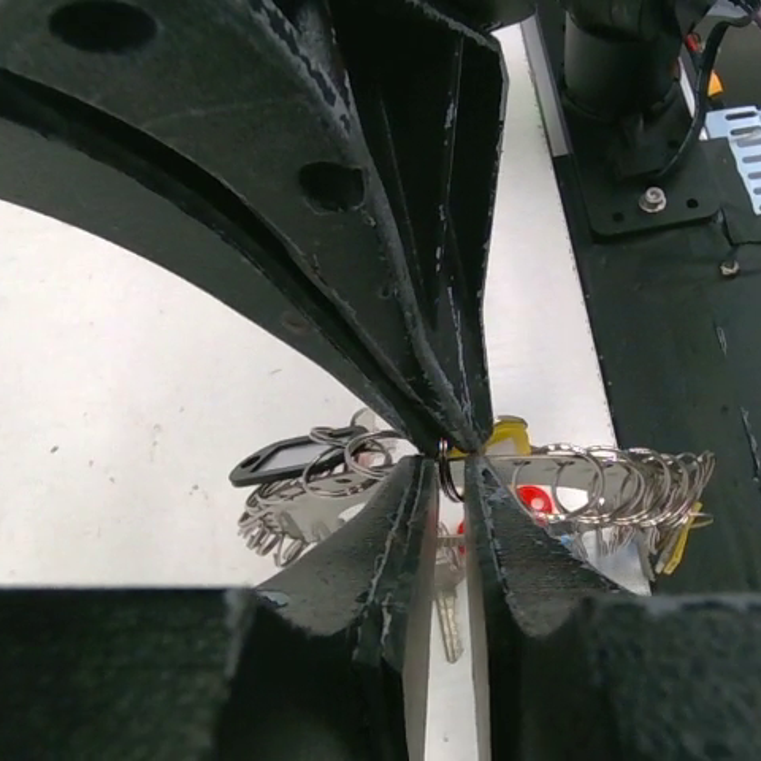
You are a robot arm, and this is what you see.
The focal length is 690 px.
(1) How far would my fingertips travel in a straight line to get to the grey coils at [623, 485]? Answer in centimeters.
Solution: around 5.2 cm
